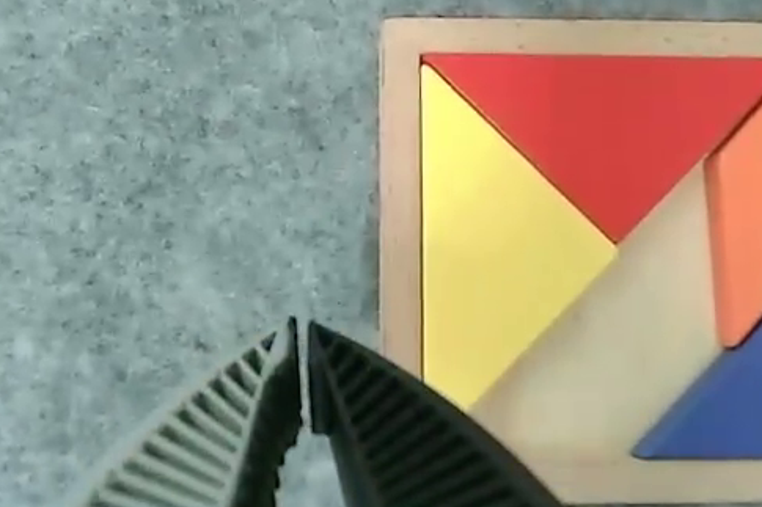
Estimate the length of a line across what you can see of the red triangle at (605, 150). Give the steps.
Physical span: about 4.5 cm
Edge pixels: (604, 231), (607, 57)
Span in the image = sqrt((607 - 604)^2 + (231 - 57)^2) = 174 px
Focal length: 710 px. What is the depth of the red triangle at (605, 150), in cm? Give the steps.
Depth = focal length * physical span / span in the image = 710 * 4.5 / 174 = 18.4 cm
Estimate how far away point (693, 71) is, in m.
0.18
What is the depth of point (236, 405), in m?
0.10
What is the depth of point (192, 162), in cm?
18.6
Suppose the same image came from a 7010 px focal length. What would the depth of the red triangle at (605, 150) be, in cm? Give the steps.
Depth = focal length * physical span / span in the image = 7010 * 4.5 / 174 = 181.3 cm
